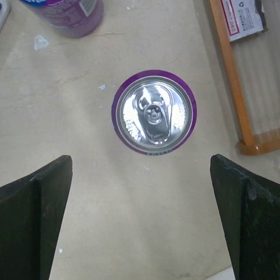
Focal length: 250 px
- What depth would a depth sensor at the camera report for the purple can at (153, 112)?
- Its depth is about 17.4 centimeters.
